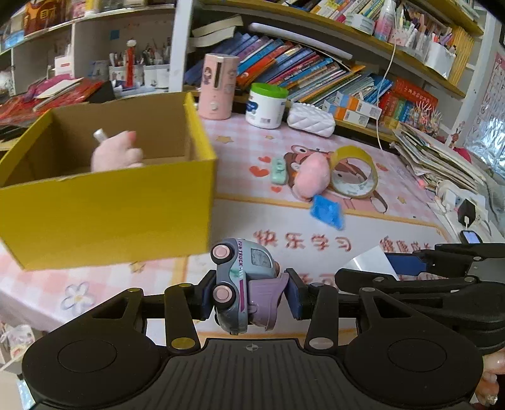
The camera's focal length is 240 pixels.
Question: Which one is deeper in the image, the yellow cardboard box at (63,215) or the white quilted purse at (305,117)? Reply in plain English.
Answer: Between the white quilted purse at (305,117) and the yellow cardboard box at (63,215), the one lying at greater depth is the white quilted purse.

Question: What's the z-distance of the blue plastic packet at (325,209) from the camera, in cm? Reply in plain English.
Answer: In this image, the depth of the blue plastic packet at (325,209) is roughly 32 cm.

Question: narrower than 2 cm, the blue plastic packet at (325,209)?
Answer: Nope

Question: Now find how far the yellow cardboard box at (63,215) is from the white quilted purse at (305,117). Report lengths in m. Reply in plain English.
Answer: The segment joining the white quilted purse at (305,117) and the yellow cardboard box at (63,215) has a length of 0.54 m.

